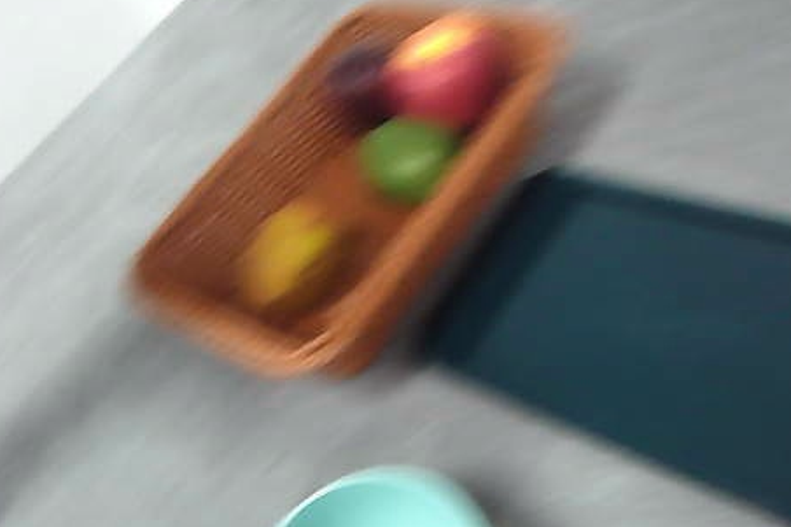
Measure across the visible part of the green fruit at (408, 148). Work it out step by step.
Physical size ~ 4.8 cm
Opposite edges: (383, 191), (423, 123)
Apparent size = sqrt((423 - 383)**2 + (191 - 123)**2) = 79 px
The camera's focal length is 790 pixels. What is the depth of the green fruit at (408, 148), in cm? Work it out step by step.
Distance from the camera = focal length * physical size / apparent size = 790 * 4.8 / 79 = 48.0 cm
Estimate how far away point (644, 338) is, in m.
0.426
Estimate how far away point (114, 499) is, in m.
0.499
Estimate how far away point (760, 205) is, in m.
0.449
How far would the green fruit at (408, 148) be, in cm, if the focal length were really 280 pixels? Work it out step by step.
Distance from the camera = focal length * physical size / apparent size = 280 * 4.8 / 79 = 17.0 cm
